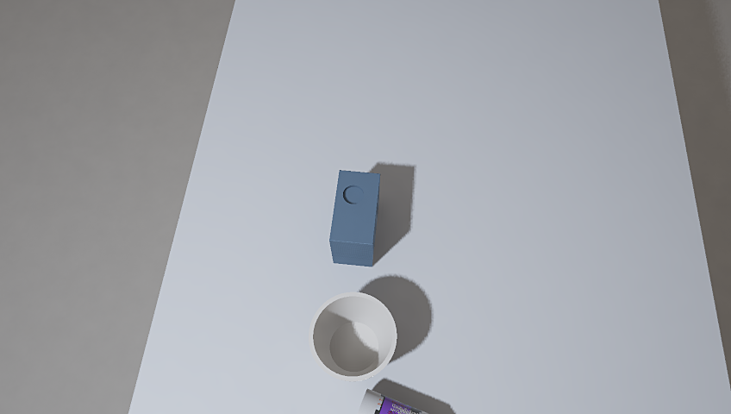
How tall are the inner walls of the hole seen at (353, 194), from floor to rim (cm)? approximately 0.5 centimeters
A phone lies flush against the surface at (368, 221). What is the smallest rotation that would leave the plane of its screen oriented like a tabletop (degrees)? approximately 0°
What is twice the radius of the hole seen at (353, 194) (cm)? approximately 2.3 centimeters
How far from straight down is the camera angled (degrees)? approximately 24°
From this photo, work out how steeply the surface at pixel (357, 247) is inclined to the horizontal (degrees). approximately 89°
